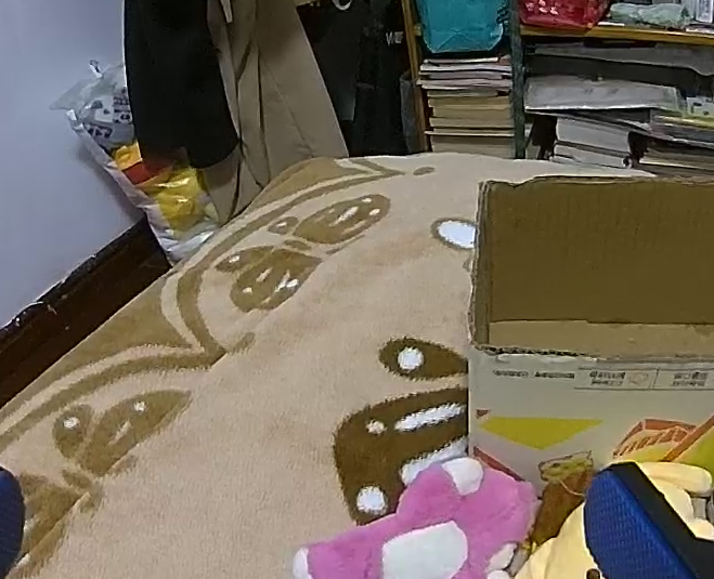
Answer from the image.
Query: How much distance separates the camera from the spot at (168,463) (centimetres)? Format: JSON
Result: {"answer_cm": 38.4}
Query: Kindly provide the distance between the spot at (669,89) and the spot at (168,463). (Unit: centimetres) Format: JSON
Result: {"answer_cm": 113.1}
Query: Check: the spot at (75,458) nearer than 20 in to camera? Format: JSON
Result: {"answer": true}
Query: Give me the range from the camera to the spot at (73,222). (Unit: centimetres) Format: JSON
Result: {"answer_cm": 128.6}
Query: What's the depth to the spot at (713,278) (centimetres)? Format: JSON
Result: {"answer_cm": 38.9}
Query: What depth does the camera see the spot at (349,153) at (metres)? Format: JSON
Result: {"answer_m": 1.306}
